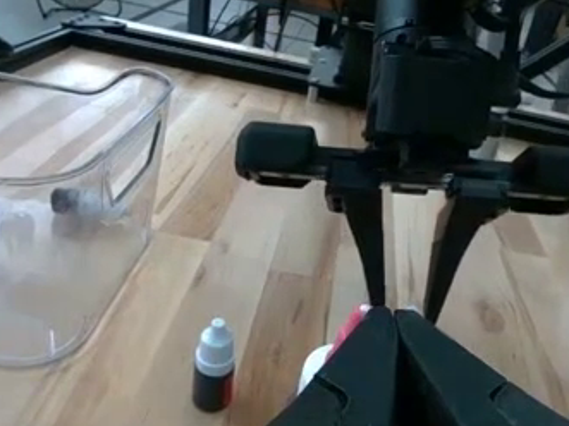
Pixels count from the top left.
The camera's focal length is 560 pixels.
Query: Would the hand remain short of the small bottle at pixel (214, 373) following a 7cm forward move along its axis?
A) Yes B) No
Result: A
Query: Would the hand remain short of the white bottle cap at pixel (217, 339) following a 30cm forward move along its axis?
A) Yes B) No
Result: B
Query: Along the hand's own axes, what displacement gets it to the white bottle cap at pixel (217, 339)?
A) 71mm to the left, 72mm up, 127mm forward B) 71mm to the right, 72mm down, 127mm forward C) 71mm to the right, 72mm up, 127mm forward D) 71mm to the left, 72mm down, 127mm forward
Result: D
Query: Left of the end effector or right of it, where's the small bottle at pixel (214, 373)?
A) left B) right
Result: A
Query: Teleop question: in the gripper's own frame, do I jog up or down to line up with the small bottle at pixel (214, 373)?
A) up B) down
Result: B
